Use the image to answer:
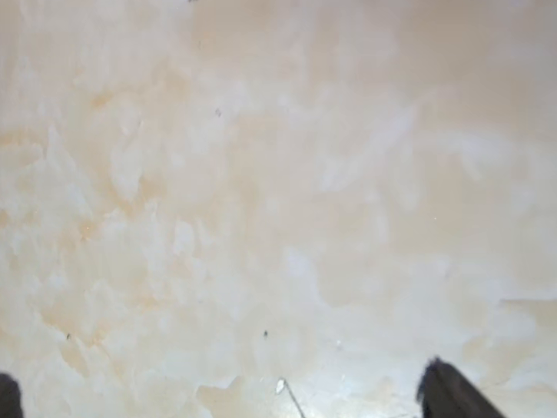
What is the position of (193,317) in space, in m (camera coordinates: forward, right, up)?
(0.276, -0.045, -0.050)

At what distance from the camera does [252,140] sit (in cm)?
24.7

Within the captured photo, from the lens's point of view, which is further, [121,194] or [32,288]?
[32,288]

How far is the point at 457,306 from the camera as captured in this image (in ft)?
0.708

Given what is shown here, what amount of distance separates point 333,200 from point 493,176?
6.4 cm

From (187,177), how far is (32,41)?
0.151 m

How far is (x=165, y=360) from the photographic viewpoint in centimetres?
28.8

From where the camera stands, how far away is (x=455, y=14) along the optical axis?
200mm

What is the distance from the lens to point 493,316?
0.690ft

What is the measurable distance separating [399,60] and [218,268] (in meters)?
0.128

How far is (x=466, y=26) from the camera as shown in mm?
199

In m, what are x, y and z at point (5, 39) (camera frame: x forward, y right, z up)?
(0.327, -0.190, 0.109)

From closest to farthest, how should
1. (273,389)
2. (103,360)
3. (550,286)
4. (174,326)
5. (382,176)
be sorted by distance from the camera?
(550,286)
(382,176)
(273,389)
(174,326)
(103,360)

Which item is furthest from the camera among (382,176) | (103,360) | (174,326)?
(103,360)

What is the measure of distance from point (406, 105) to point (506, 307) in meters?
0.078

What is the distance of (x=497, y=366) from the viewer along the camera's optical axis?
21.3 cm

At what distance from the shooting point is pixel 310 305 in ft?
0.801

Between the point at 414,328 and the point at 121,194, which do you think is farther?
the point at 121,194

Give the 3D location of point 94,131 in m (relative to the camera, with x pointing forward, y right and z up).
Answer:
(0.296, -0.110, 0.044)

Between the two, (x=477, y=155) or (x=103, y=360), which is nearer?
(x=477, y=155)

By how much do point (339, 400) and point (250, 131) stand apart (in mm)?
116

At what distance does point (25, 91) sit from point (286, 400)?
0.779 feet

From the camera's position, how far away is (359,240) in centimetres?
23.0
